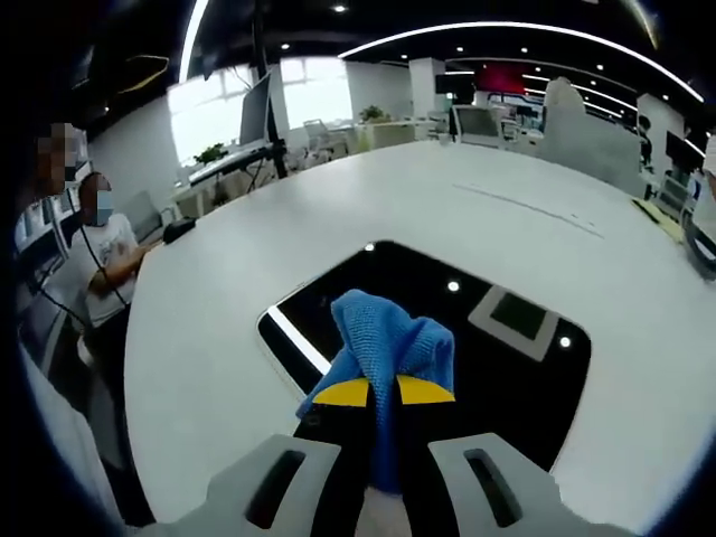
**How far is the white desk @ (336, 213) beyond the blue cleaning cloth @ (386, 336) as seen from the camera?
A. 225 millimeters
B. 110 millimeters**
A

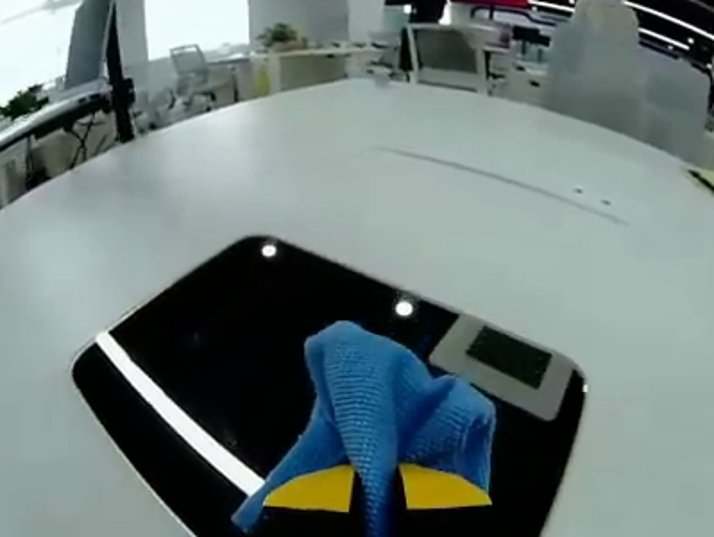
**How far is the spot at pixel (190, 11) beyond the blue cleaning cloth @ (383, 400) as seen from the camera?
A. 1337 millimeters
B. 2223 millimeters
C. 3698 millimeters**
C

